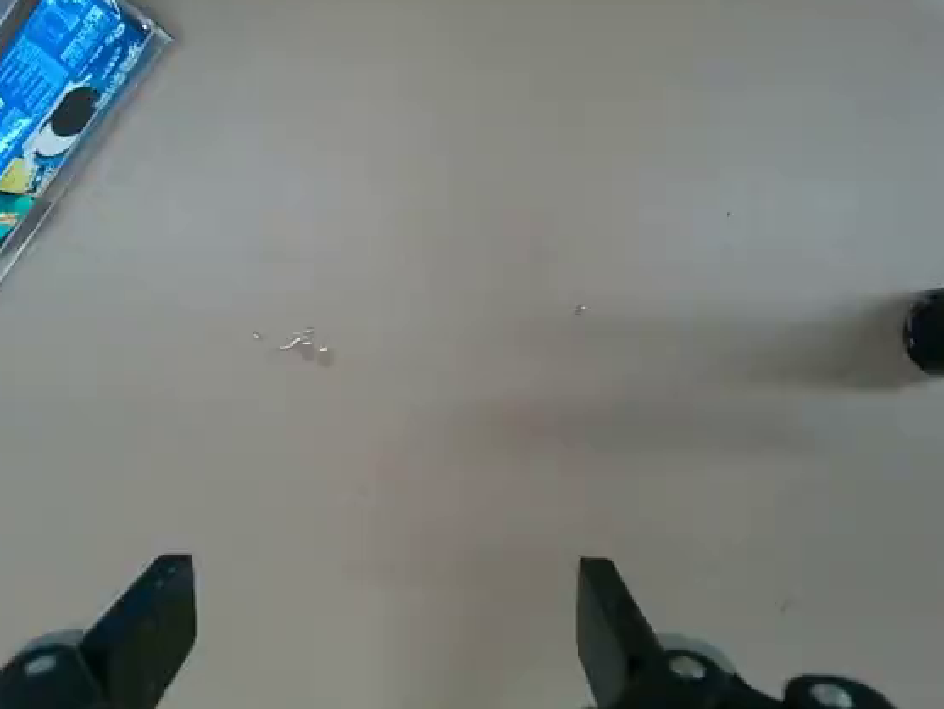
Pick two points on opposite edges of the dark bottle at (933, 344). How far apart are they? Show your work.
Physical span ≈ 7.9 cm
Edge pixels: (933, 290), (933, 375)
Span in pixels = 375 - 290 = 85 px
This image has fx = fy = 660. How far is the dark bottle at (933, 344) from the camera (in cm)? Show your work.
Distance = focal length × physical span / span in pixels = 660 × 7.9 / 85 = 61.3 cm
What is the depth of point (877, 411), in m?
0.64
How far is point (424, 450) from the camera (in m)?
0.64
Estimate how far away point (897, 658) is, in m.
0.67
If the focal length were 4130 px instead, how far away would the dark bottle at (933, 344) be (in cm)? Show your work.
Distance = focal length × physical span / span in pixels = 4130 × 7.9 / 85 = 383.8 cm
